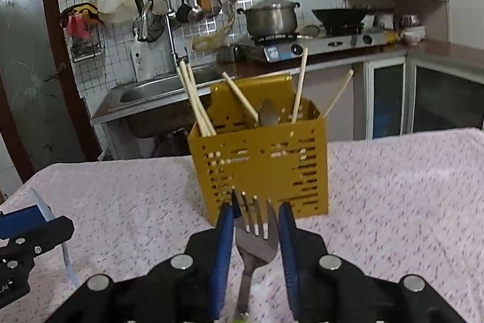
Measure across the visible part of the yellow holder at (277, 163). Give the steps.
True span ≈ 15.0 cm
Opposite edges: (192, 154), (326, 142)
Apparent span = √((326 - 192)² + (154 - 142)²) = 135 px
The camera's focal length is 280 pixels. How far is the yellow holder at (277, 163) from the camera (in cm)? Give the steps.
Depth = focal length × true span / apparent span = 280 × 15.0 / 135 = 31.1 cm
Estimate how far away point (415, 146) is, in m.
0.441
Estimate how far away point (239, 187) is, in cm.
32.3
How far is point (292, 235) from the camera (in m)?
0.093
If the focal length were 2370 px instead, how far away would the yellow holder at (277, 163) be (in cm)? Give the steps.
Depth = focal length × true span / apparent span = 2370 × 15.0 / 135 = 263.3 cm
